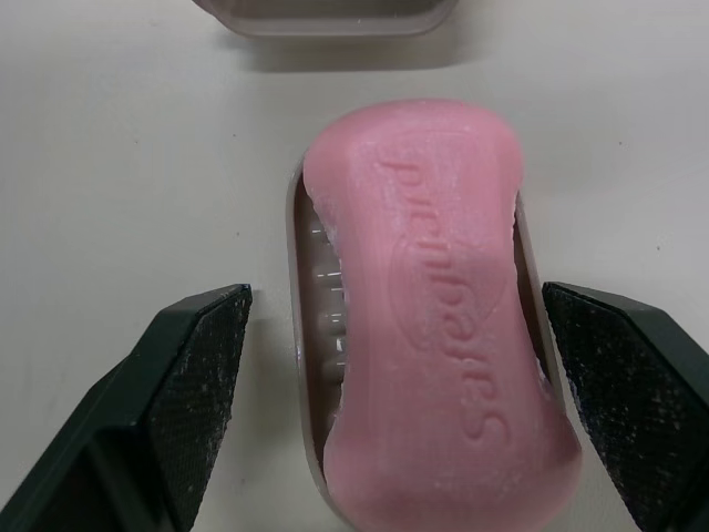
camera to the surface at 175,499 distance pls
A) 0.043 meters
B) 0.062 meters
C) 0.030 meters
B

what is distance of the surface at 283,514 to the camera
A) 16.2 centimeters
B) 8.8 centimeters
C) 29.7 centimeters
B

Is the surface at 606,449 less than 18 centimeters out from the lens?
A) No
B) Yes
B

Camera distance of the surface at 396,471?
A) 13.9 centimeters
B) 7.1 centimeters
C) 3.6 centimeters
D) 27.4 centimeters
B

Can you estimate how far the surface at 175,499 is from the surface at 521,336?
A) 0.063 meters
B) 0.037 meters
A

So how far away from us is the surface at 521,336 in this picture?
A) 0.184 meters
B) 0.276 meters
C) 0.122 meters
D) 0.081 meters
D

